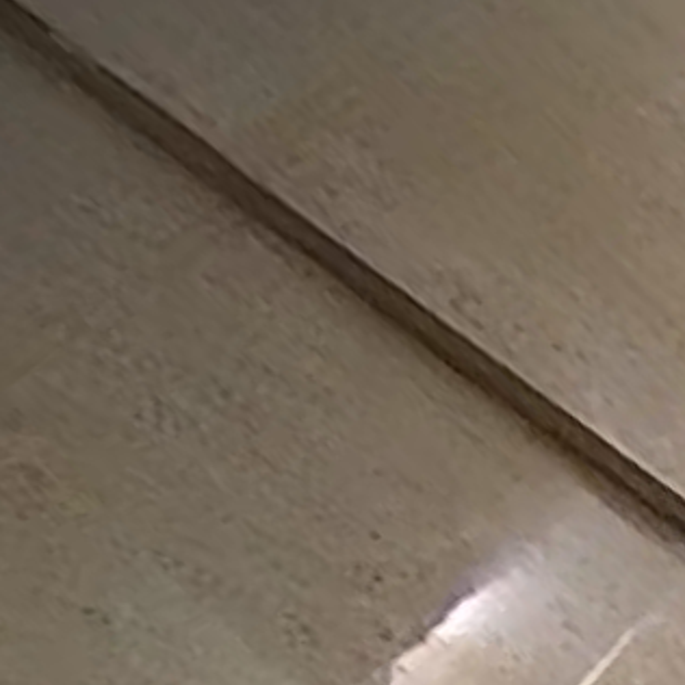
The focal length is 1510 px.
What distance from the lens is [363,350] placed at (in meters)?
0.94

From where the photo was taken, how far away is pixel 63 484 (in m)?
0.88

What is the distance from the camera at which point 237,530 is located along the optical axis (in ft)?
2.80

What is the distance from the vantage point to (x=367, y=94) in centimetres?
110.3

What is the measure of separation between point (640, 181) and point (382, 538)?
29.5 cm

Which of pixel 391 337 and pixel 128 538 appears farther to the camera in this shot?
pixel 391 337

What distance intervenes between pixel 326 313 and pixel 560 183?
18.7cm

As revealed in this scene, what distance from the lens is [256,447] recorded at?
898 mm

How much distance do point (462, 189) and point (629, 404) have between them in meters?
0.20

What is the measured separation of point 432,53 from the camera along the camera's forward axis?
1158mm

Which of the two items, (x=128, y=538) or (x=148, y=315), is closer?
(x=128, y=538)

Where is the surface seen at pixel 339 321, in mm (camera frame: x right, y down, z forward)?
(-1, -12, 948)

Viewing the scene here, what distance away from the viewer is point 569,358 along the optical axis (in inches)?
35.46

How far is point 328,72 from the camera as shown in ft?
3.66

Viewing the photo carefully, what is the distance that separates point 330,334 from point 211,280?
8.1cm

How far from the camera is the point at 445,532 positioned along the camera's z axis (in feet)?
2.82

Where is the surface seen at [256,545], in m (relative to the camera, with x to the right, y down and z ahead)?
(-0.048, 0.114, 0.851)

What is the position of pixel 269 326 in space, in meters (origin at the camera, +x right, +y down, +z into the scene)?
(-0.044, -0.009, 0.949)

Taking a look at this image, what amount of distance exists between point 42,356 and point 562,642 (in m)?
0.35

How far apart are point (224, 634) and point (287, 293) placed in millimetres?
238
